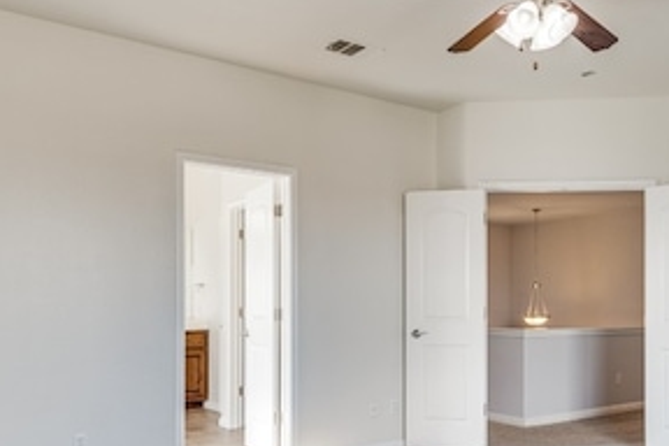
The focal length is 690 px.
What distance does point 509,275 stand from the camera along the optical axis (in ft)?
33.1

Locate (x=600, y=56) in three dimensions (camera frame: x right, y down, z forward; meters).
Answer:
(1.68, -1.04, 4.27)

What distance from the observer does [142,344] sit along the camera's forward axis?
441 cm

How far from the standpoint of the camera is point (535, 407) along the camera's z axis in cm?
626

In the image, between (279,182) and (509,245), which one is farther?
(509,245)

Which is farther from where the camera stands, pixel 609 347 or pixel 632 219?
pixel 632 219

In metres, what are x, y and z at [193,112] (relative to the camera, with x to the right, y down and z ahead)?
(-0.86, -0.68, 4.73)

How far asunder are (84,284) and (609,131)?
377 cm

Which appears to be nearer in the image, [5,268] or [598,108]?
[5,268]

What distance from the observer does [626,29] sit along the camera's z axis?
383 centimetres

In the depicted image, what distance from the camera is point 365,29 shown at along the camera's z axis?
409 cm

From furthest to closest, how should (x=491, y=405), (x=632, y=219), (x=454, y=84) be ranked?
(x=632, y=219) > (x=491, y=405) > (x=454, y=84)

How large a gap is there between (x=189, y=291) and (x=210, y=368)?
0.99 m

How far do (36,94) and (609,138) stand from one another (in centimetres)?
381

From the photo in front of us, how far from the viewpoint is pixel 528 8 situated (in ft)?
9.11

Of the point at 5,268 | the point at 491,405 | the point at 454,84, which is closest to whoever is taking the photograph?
the point at 5,268

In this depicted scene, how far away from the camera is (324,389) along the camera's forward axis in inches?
198

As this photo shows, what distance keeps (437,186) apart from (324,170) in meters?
1.02

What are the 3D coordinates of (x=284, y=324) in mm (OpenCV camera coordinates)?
(-332, 735, 5017)

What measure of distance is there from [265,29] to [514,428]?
407 centimetres

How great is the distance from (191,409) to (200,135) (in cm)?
378

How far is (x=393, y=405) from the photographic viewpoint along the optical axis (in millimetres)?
5308

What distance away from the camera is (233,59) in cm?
478
